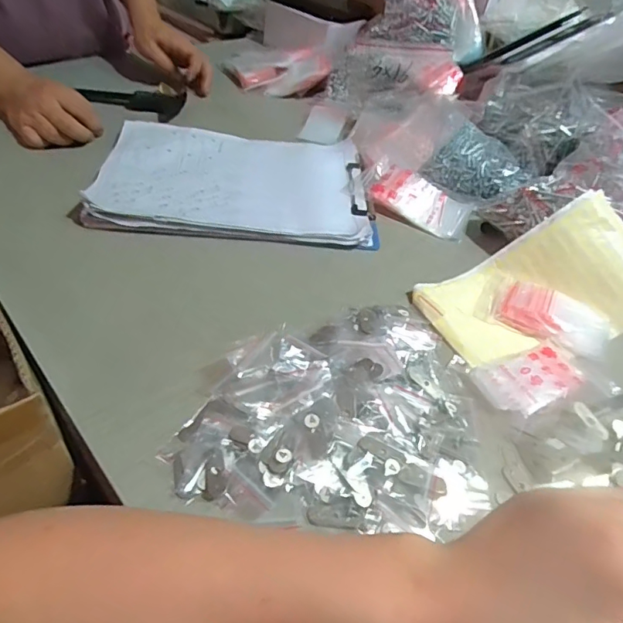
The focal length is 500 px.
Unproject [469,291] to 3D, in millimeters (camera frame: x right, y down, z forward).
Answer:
(154, -19, 487)

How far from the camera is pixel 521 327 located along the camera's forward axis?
1.491ft

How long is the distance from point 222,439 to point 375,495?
10.7 cm

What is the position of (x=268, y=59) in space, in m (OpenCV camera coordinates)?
(-0.069, -0.407, 0.806)

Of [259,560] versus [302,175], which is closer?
[259,560]

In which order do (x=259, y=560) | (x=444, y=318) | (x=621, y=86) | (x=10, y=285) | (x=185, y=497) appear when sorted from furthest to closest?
(x=621, y=86), (x=10, y=285), (x=444, y=318), (x=185, y=497), (x=259, y=560)

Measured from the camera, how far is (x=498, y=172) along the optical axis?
1.907ft

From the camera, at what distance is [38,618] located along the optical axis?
0.726 ft

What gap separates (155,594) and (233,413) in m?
0.137

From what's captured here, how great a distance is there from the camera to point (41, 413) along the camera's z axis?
0.312 metres

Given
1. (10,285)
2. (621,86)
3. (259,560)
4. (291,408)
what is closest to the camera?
(259,560)

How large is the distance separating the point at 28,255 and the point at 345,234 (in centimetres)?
36.9

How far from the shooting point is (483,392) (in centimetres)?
39.6

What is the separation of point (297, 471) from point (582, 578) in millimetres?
171

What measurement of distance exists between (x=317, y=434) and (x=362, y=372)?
67 mm

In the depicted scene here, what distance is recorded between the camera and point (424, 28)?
0.719 m

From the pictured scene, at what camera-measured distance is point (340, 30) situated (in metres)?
0.828

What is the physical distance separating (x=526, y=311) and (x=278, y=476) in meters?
0.277

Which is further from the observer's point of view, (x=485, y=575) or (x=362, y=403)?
(x=362, y=403)

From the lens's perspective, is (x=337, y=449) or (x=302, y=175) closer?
(x=337, y=449)

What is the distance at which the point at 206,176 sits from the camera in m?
0.568

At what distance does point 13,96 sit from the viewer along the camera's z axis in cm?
59.7

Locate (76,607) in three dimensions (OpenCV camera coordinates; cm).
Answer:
(-10.5, 13.3, 22.4)
